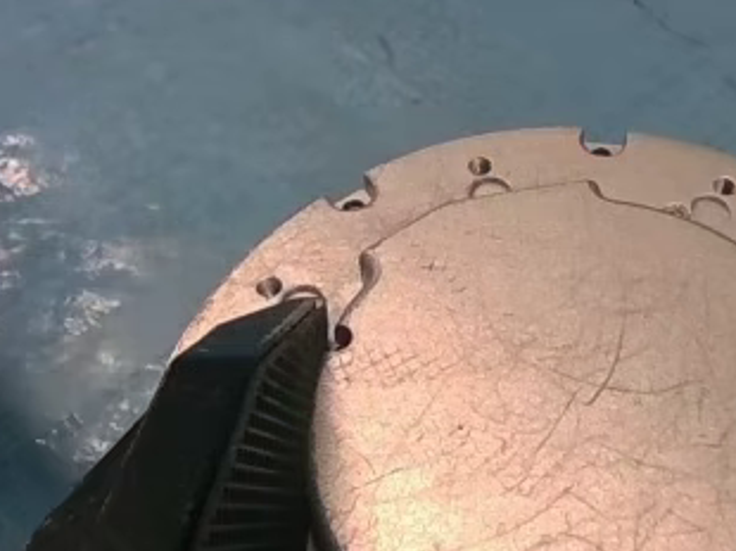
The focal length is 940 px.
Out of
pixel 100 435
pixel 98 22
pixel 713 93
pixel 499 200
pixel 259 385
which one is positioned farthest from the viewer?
pixel 98 22

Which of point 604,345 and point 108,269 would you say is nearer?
point 604,345

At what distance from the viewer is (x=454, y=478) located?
0.294ft

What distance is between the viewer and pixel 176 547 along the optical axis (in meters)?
0.07

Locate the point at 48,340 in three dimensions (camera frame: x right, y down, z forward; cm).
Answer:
(-5.2, 1.1, 16.3)

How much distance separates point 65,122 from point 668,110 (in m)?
0.12

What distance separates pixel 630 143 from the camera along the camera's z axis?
12.2 centimetres

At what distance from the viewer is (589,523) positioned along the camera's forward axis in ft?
0.28

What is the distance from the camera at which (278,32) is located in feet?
0.67

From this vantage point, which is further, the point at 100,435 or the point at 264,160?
the point at 264,160

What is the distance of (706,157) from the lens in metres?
0.12

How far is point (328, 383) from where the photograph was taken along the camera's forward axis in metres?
0.10

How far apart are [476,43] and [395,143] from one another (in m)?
0.03

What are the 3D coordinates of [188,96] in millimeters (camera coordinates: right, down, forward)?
(-36, -37, 195)

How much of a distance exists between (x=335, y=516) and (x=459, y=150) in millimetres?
55

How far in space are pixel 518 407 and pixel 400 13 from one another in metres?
0.13

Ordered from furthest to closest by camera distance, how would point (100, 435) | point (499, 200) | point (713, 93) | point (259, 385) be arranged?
1. point (713, 93)
2. point (100, 435)
3. point (499, 200)
4. point (259, 385)

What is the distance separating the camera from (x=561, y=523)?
85 millimetres

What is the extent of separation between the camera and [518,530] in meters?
0.09

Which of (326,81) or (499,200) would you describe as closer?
(499,200)

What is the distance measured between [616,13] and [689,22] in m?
0.02

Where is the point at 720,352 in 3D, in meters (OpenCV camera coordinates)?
(0.036, 0.008, 0.094)
